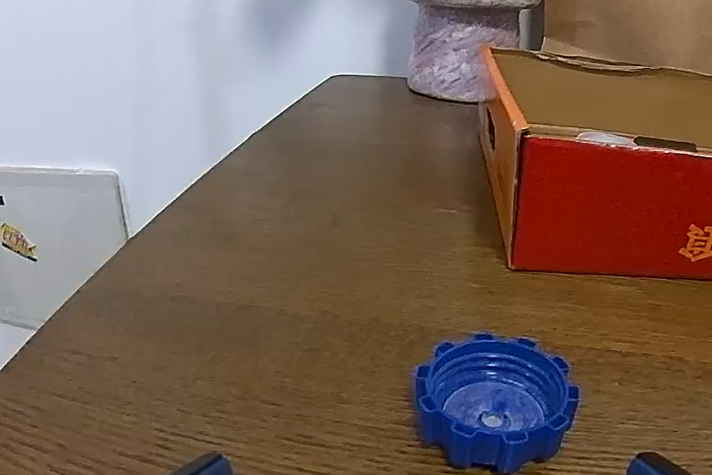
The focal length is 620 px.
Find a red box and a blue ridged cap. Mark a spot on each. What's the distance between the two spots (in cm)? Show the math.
Red box: pixel (633, 170), depth ≈ 26.6 cm
Blue ridged cap: pixel (496, 402), depth ≈ 20.7 cm
Offset in the image plane ≈ 11.7 cm
Depth offset = 26.6 - 20.7 = 5.9 cm
Straight-line distance = √(offset in the image plane² + depth offset²) = √(11.7² + 5.9²) = 13.1 cm
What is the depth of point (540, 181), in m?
0.271
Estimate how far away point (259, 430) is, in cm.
20.6
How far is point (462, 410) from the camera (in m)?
0.204
